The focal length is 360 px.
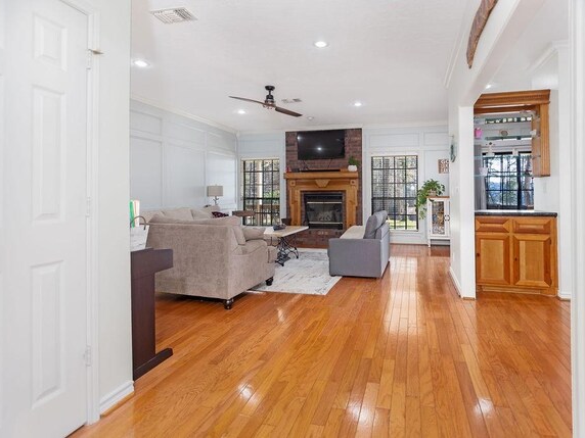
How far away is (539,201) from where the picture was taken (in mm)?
4506

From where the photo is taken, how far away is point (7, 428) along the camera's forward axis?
152 cm

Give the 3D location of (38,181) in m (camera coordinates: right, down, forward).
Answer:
(-1.13, -0.17, 1.66)

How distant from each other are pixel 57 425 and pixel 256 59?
4007 mm

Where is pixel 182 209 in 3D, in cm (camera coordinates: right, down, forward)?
(-204, -17, 682)

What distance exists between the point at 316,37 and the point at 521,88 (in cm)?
330

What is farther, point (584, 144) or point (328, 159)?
point (328, 159)

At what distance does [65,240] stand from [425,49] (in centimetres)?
402

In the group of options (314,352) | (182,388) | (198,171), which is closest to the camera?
(182,388)

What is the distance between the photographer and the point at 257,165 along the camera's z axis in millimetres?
9525

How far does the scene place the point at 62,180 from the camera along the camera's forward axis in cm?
176

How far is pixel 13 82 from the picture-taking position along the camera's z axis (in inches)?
60.7

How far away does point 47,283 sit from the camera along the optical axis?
1.69m

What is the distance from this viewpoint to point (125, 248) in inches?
83.8

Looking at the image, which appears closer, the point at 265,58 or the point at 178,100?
the point at 265,58

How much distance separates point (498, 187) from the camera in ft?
23.7

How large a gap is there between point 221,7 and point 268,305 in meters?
2.88

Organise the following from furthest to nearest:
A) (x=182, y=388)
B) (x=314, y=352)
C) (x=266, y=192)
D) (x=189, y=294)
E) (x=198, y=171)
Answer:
(x=266, y=192)
(x=198, y=171)
(x=189, y=294)
(x=314, y=352)
(x=182, y=388)

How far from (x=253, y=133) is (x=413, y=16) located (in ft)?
21.0

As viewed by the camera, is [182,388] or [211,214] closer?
[182,388]

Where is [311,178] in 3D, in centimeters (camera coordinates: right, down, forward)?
(46, -97, 862)

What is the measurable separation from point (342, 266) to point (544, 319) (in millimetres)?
2482

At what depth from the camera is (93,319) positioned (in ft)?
6.23
